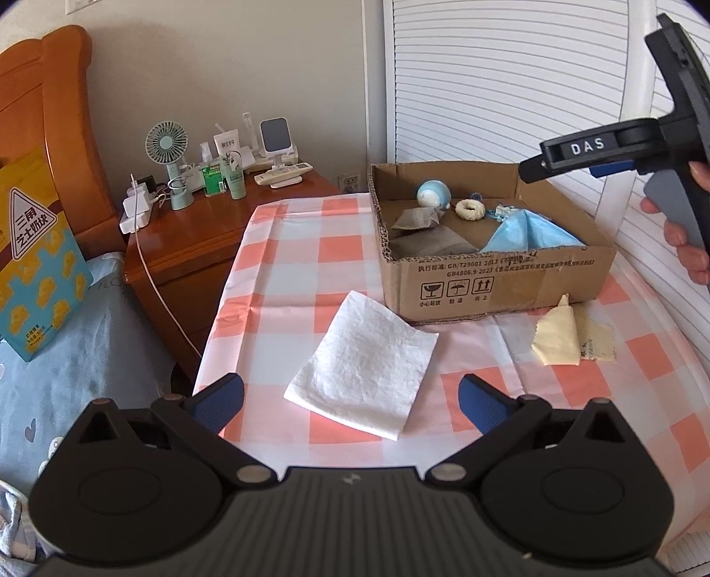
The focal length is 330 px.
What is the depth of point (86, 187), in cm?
52.0
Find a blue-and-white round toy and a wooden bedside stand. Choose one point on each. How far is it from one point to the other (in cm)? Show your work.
Blue-and-white round toy: pixel (435, 195), depth ≈ 41.0 cm
Wooden bedside stand: pixel (191, 245), depth ≈ 55.5 cm
Difference across the image ≈ 40.6 cm
Depth difference = 55.5 - 41.0 = 14.5 cm
Straight-line distance = sqrt(difference across the image^2 + depth difference^2) = sqrt(40.6^2 + 14.5^2) = 43.1 cm
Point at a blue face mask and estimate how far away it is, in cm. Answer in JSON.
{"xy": [523, 231], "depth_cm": 31.8}
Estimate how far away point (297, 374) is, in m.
0.26
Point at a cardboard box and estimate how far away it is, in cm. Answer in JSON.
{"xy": [432, 289], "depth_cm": 28.0}
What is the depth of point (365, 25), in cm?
74.6
